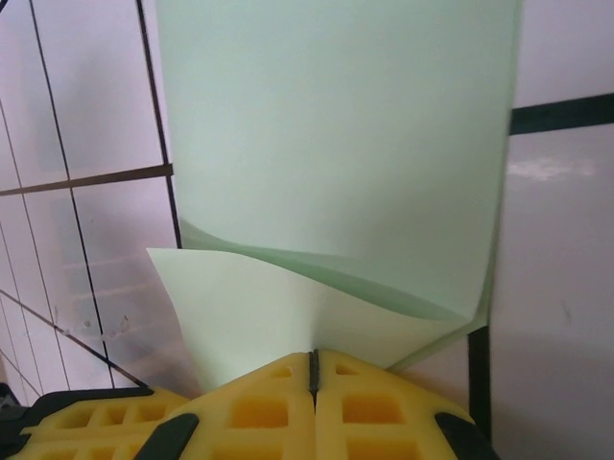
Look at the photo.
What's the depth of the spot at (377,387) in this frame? 7.1 centimetres
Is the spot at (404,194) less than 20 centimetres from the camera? Yes
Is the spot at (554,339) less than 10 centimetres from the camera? Yes
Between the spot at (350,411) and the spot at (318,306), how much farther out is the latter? 2.2 centimetres
